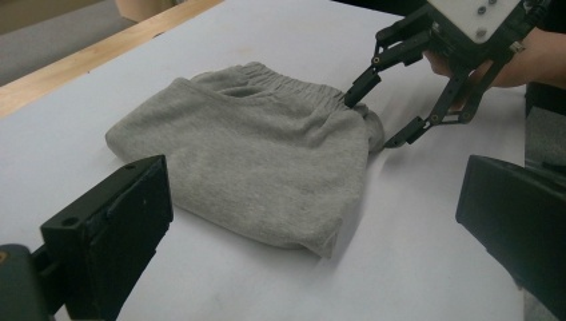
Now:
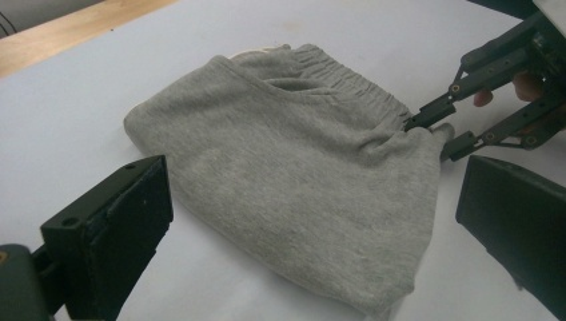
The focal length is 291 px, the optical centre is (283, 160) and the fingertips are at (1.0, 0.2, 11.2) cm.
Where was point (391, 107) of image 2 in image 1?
[325, 94]
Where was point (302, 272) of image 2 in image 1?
[259, 226]
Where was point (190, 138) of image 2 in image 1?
[161, 142]
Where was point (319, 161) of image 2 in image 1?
[271, 148]
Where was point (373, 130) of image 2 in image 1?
[310, 116]
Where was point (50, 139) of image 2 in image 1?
[43, 164]
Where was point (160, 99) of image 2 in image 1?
[134, 116]
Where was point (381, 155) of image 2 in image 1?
[321, 137]
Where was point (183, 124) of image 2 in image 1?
[155, 132]
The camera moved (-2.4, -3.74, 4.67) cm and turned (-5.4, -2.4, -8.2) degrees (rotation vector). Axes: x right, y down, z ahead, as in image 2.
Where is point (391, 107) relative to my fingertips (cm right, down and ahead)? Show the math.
In image 1: (325, 94)
Lens distortion: small
Corrected for the turn = (325, 94) rotated by (5.4, 2.4, 8.2) degrees = (350, 72)
Parallax in x = 350 − 391 = -41 px
Pixels from centre = 350 − 283 = 67 px
Depth = (focal length × move right − pixels from centre × move ahead) ÷ parallax = (291 × (-2.4) − 67 × 4.67) ÷ (-41) = (-698.4 − 312.89) ÷ (-41) = -1011.29 ÷ (-41) = 24.7 cm
Right of the camera = (x − centre x) × depth ÷ focal length = (391 − 283) × 24.7 ÷ 291 = 9.2 cm
Down from the camera = (y − centre y) × depth ÷ focal length = (107 − 160) × 24.7 ÷ 291 = -4.5 cm
Offset = (right, down, depth) − fingertips = (9.2, -4.5, 24.7) − (1.0, 0.2, 11.2) = (8.2, -4.7, 13.5) cm
Would the fingertips close on that exact spot? no
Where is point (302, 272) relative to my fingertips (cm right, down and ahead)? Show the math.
In image 1: (259, 226)
Lens distortion: small
Corrected for the turn = (259, 226) rotated by (5.4, 2.4, 8.2) degrees = (264, 194)
Parallax in y = 194 − 272 = -78 px
Pixels from centre = 194 − 160 = 34 px
Depth = (focal length × move down − pixels from centre × move ahead) ÷ parallax = (291 × (-3.74) − 34 × 4.67) ÷ (-78) = (-1088.34 − 158.78) ÷ (-78) = -1247.12 ÷ (-78) = 16.0 cm
Right of the camera = (x − centre x) × depth ÷ focal length = (302 − 283) × 16.0 ÷ 291 = 1.0 cm
Down from the camera = (y − centre y) × depth ÷ focal length = (272 − 160) × 16.0 ÷ 291 = 6.2 cm
Offset = (right, down, depth) − fingertips = (1.0, 6.2, 16.0) − (1.0, 0.2, 11.2) = (0.0, 6.0, 4.8) cm
Would the fingertips close on that exact spot? no
